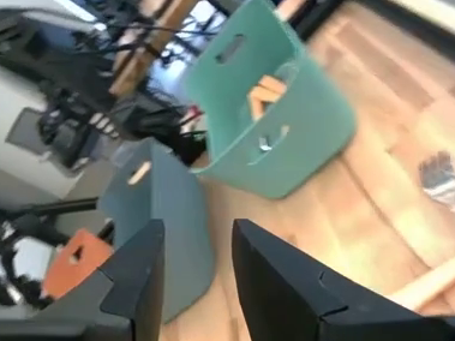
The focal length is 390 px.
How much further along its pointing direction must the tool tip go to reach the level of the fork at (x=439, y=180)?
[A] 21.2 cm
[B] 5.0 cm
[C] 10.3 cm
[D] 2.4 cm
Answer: A
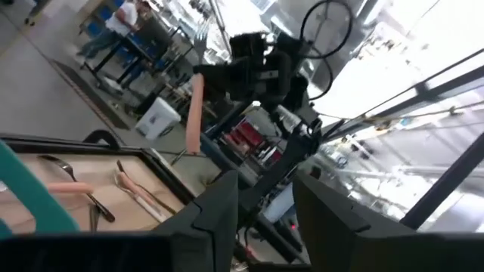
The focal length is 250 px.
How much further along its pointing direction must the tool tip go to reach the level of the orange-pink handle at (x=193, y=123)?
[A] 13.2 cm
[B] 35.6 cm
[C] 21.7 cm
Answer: C
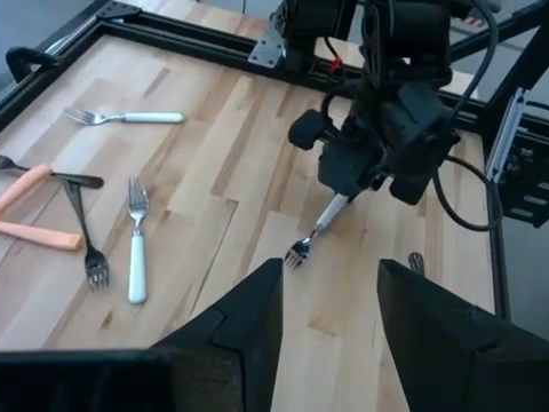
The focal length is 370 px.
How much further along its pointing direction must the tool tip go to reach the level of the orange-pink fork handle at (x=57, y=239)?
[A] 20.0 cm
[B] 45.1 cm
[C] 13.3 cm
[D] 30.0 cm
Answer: D
